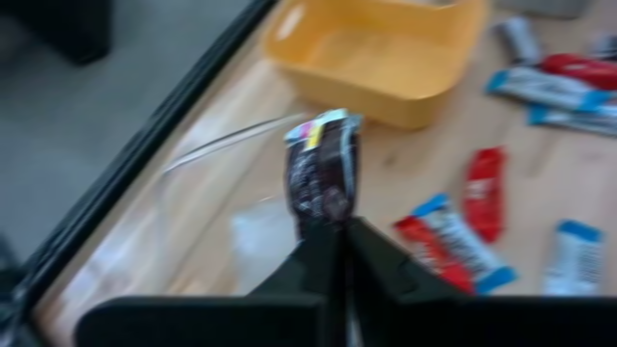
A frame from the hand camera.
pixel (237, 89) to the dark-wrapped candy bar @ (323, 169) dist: 0.351 m
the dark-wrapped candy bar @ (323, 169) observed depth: 0.109 m
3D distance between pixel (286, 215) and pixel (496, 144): 0.225 m
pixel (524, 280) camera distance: 0.259 m
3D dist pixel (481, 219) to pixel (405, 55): 0.210 m
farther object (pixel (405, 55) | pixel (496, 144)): pixel (405, 55)
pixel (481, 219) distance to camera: 0.272 m
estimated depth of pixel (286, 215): 0.335 m
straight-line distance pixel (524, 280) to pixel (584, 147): 0.139 m
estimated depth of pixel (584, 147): 0.286 m
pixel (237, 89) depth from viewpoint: 0.424 m
